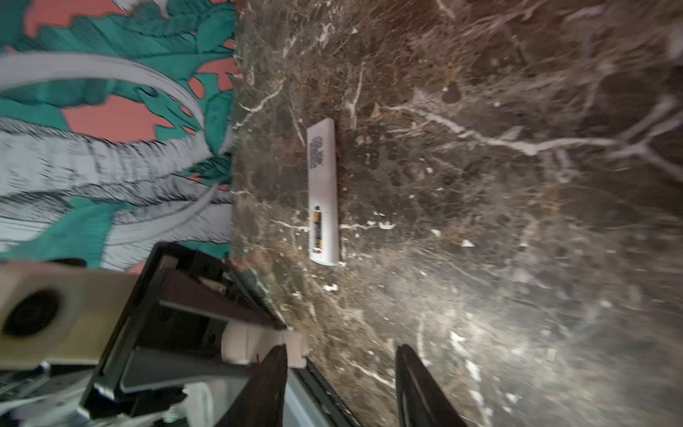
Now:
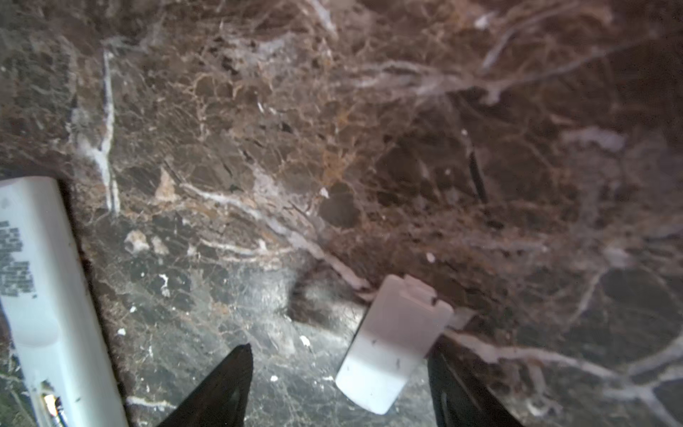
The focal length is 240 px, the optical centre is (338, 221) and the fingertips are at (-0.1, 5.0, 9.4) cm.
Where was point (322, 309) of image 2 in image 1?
[439, 149]
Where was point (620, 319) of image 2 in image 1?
[614, 105]
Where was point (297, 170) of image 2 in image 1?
[433, 83]
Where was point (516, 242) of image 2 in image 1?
[544, 81]
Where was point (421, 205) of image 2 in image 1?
[491, 79]
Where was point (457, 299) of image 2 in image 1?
[511, 122]
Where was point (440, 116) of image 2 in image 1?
[502, 34]
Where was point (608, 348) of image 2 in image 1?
[608, 125]
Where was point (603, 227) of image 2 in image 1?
[595, 55]
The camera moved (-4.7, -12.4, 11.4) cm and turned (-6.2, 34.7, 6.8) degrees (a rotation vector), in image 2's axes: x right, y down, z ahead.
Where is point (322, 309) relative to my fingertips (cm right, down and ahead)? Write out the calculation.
Match in image 1: (439, 149)
Lens distortion: small
With the camera's turn undone = (439, 149) rotated by (6.2, -34.7, -6.8) degrees = (278, 121)
Parallax in y = 121 − 309 = -188 px
Pixels from centre = 121 − 221 = -100 px
Depth = (focal length × move down − pixels from centre × move ahead) / parallax = (240 × (-12.4) − (-100) × 11.4) / (-188) = (-2976 − (-1140)) / (-188) = -1836 / (-188) = 9.8 cm
Right of the camera ≈ -0.7 cm
Down from the camera ≈ 3.4 cm
Offset = (right, down, depth) − fingertips = (-0.7, 3.4, 9.8) − (-0.1, 5.0, 9.4) = (-0.6, -1.6, 0.4) cm
Between the fingers? maybe
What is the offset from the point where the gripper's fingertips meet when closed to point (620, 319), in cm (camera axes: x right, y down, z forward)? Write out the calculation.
Match in image 1: (614, 105)
Lens distortion: small
With the camera's turn undone = (614, 105) rotated by (6.2, -34.7, -6.8) degrees = (394, 99)
Parallax in x = 394 − 620 = -226 px
Pixels from centre = 394 − 338 = 56 px
Depth = (focal length × move right − pixels from centre × move ahead) / parallax = (240 × (-4.7) − 56 × 11.4) / (-226) = (-1128 − 638.4) / (-226) = -1766.4 / (-226) = 7.8 cm
Right of the camera ≈ 9.2 cm
Down from the camera ≈ 3.0 cm
Offset = (right, down, depth) − fingertips = (9.2, 3.0, 7.8) − (-0.1, 5.0, 9.4) = (9.3, -2.0, -1.6) cm
Between the fingers? no
